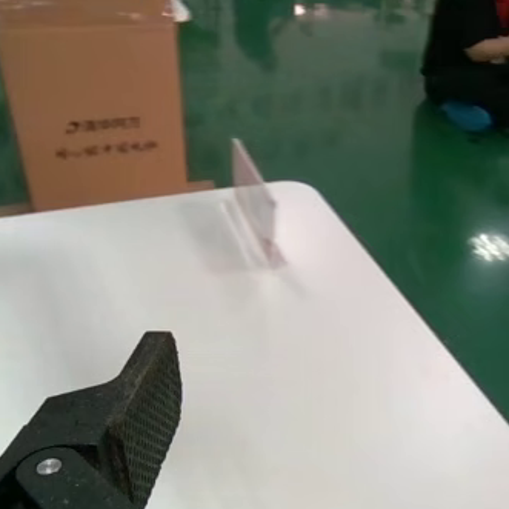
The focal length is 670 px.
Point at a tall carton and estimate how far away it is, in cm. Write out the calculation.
Position in the image: (88, 73)
Edge pixels: (2, 78), (179, 52)
Apparent size = sqrt((179 - 2)^2 + (78 - 52)^2) = 179 px
True size ≈ 39.3 cm
Depth = focal length * true size / apparent size = 670 * 39.3 / 179 = 147.1 cm
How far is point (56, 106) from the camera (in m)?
1.55
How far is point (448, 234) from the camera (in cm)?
216.6
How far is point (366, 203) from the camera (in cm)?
230.3
